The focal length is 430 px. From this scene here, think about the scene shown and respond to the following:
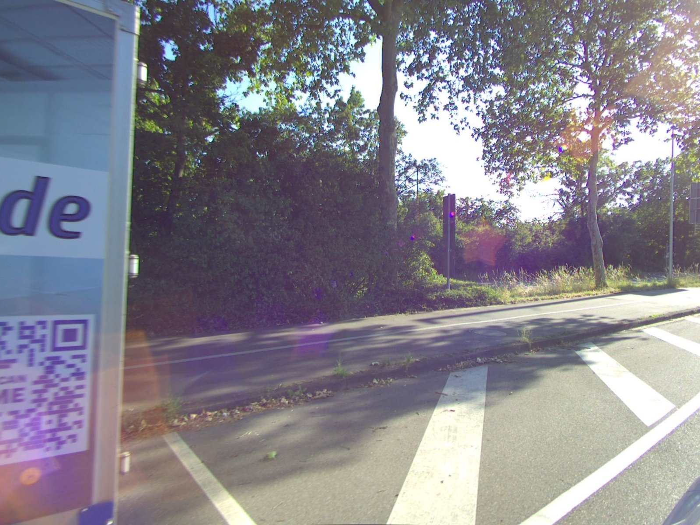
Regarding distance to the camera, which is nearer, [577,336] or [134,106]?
[134,106]

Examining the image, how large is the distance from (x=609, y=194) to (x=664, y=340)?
34360mm

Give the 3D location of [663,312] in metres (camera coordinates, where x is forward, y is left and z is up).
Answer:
(11.61, -8.61, -1.32)

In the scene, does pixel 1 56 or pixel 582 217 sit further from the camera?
pixel 582 217

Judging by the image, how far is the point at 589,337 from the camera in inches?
340

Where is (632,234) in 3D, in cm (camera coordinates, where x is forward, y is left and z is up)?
(4249, -2834, 273)

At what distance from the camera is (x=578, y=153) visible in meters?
18.4

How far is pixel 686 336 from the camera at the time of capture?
8.64 metres

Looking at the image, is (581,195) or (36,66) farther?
(581,195)

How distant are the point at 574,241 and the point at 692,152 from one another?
32.0 m

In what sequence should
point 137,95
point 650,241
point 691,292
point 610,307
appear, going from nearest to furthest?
point 137,95 → point 610,307 → point 691,292 → point 650,241

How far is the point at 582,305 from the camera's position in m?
12.5

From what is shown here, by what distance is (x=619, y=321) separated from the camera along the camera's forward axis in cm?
987

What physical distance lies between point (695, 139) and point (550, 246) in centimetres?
2570

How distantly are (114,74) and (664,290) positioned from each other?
72.4 ft

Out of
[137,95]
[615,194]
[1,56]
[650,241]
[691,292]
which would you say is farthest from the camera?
[650,241]

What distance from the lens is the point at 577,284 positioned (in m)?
17.3

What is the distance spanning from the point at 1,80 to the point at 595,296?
1689cm

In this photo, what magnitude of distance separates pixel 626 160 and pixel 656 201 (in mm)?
19189

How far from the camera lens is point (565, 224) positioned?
44266 mm

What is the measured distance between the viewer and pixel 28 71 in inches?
66.7

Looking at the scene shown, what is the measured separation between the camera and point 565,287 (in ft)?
55.3

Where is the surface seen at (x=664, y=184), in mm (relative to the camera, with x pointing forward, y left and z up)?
(49942, -37213, 8858)
